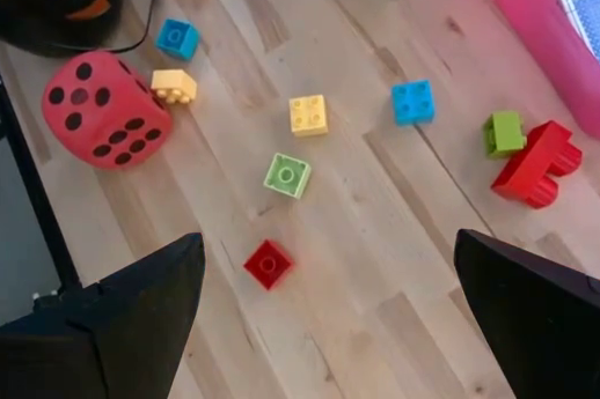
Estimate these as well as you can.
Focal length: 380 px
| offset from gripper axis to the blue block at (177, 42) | 5.5 inches left, 2.4 inches up |
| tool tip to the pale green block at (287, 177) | 9.2 inches |
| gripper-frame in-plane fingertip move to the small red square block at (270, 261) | 1.5 inches left, 4.7 inches down |
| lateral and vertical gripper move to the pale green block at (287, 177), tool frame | 1.0 inches left, 2.2 inches down |
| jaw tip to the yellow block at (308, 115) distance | 9.8 inches |
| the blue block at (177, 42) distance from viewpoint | 15.2 inches |
